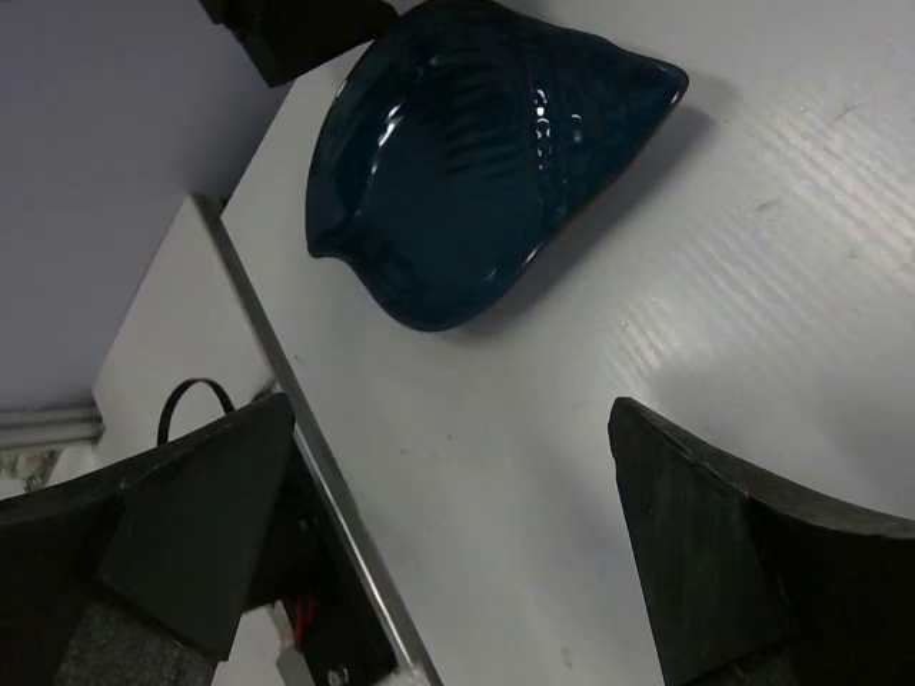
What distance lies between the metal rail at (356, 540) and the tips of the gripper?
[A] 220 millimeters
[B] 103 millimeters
A

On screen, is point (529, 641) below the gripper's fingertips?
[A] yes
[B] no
A

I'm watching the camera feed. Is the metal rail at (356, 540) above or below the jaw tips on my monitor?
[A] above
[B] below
B

